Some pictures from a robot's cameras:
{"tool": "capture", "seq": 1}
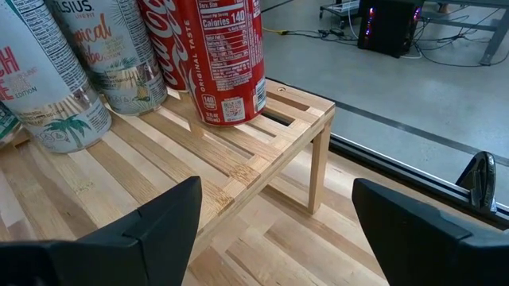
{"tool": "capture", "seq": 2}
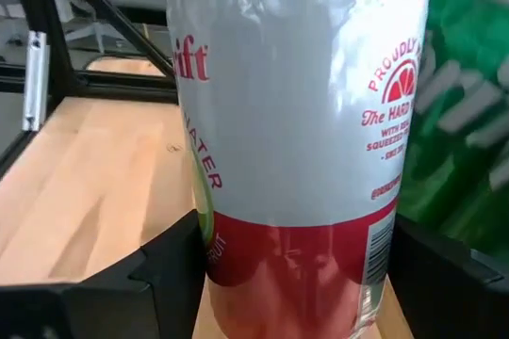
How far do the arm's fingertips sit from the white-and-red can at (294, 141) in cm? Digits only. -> 5.3
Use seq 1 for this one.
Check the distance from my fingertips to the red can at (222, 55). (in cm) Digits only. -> 10.8
